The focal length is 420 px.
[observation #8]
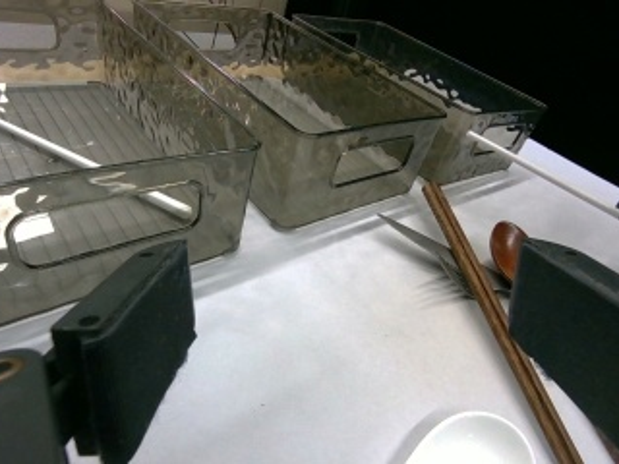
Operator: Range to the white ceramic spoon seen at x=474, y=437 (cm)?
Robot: 19.1
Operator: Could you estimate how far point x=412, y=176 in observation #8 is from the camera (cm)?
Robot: 36.1
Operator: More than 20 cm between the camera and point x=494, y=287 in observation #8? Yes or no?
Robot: Yes
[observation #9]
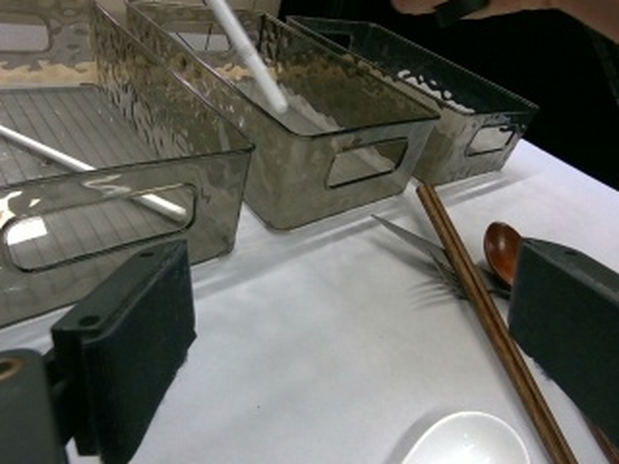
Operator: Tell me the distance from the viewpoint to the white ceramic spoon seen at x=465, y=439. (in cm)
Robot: 19.2
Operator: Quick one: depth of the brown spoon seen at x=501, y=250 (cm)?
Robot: 29.6
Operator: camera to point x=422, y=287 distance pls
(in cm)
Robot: 28.6
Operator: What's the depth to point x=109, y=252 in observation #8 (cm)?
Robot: 20.3
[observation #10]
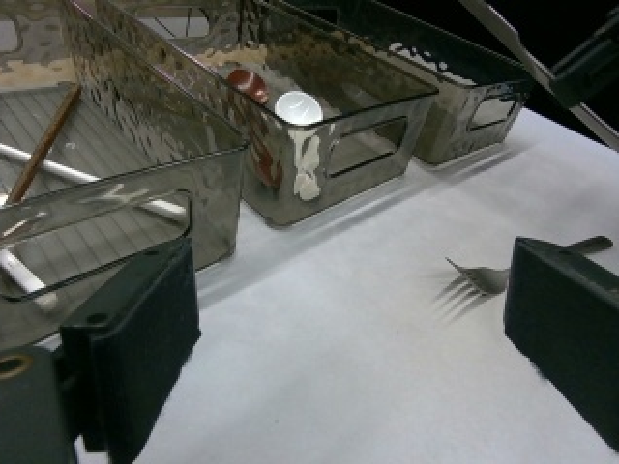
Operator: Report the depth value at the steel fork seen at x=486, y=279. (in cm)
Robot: 27.6
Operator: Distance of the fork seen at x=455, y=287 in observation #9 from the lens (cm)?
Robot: 29.0
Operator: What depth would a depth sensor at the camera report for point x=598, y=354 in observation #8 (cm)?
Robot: 7.3
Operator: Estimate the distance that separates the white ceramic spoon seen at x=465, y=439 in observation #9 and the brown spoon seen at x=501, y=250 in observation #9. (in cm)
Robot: 14.9
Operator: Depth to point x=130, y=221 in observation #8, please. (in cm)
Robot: 26.4
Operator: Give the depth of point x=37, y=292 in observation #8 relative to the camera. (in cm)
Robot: 19.2
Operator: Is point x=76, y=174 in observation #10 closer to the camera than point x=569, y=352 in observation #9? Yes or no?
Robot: No
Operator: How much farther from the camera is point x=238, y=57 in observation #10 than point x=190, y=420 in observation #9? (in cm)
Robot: 29.9
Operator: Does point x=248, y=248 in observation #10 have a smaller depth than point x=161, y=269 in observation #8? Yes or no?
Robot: No
